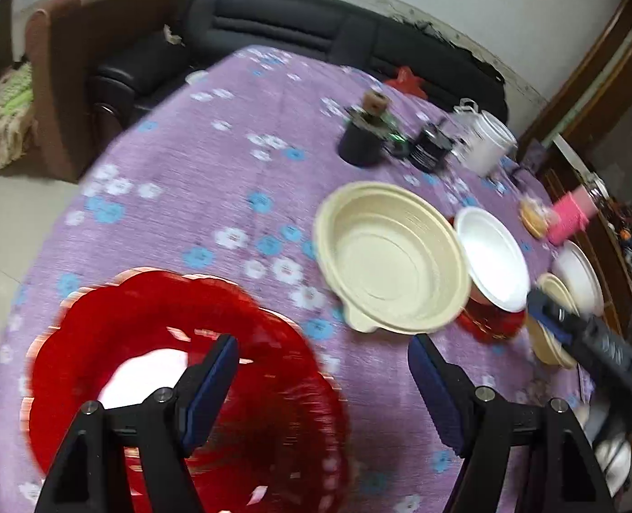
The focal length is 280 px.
Input: Straight-line distance, the surface at (140, 122) to the surface at (150, 247), in millimetres? Number only.
Output: 191
Input: Relative to the surface at (264, 261), how far back does the surface at (140, 122) sit, in millimetres? Number only.
Output: 35
Input: Quick one: depth of the surface at (150, 247), in millimetres? Number only.
Output: 201
Input: I'd like the distance from the camera to the surface at (449, 289). Answer in millimetres. Number only.
Output: 234
Input: Is the gap between the camera and the surface at (261, 95) smaller than 900 millimeters?
Output: yes
Input: More than 300 millimeters between the camera and the surface at (277, 68)?
Output: yes
